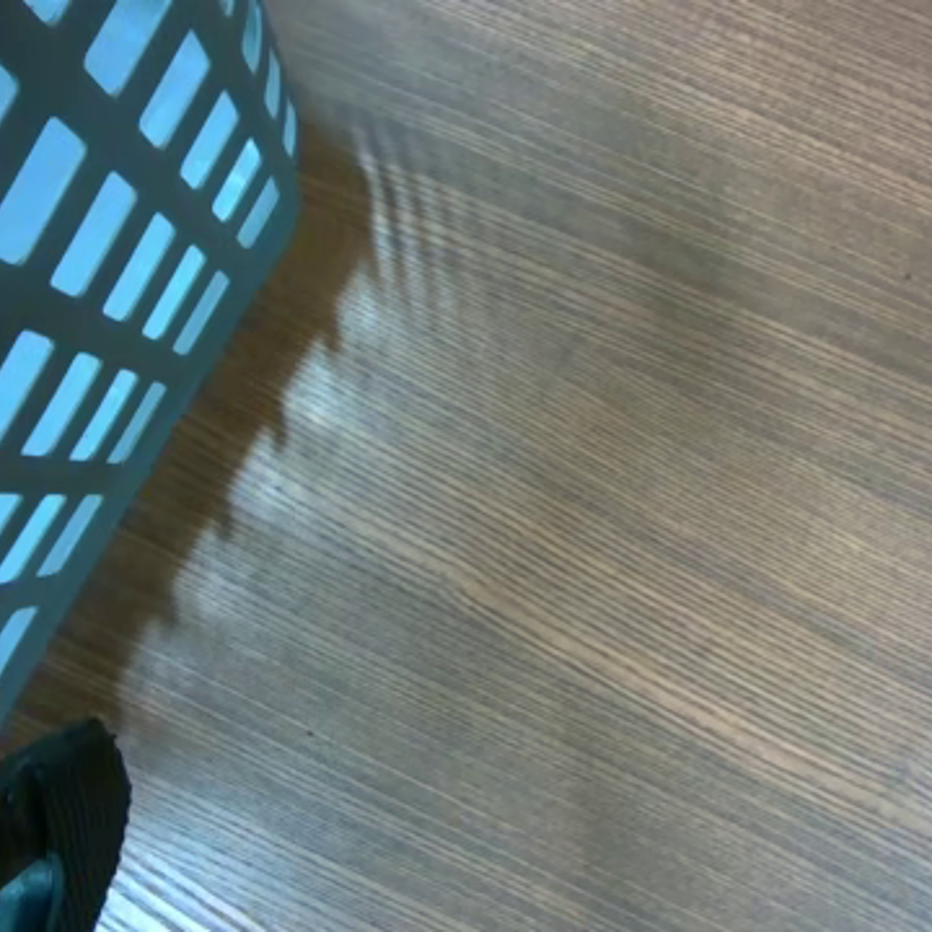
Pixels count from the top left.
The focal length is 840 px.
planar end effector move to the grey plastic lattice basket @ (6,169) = 0.090 meters to the left, 0.056 meters up
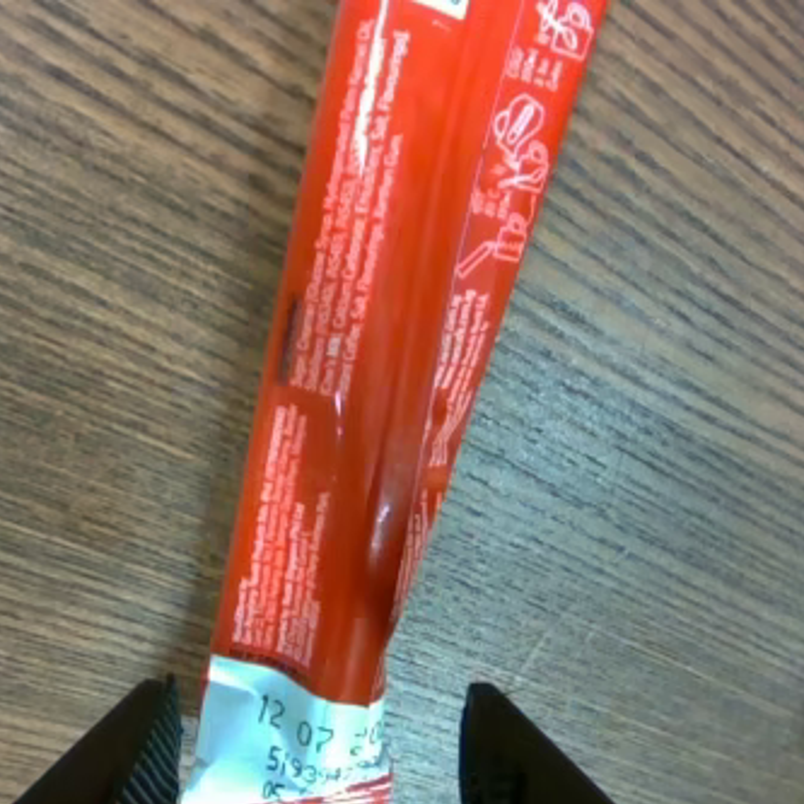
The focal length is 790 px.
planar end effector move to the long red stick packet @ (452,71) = 0.015 meters to the right, 0.072 meters up
